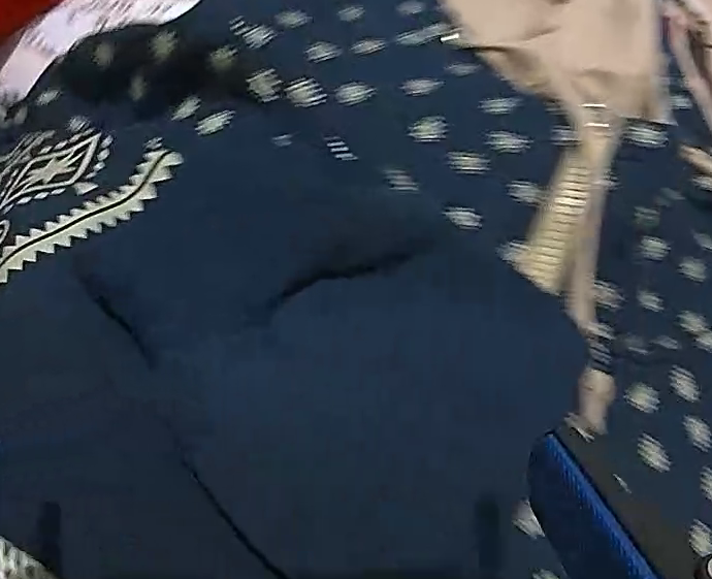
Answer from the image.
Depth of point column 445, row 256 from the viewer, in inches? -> About 8.1 inches.
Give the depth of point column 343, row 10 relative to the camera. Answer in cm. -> I'd estimate 25.0 centimeters.
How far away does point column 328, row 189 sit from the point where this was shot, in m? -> I'd say 0.205 meters.
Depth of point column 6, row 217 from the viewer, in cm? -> About 18.5 centimeters.
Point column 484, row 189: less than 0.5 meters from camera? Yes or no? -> yes
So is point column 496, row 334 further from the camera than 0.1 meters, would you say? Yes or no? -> yes
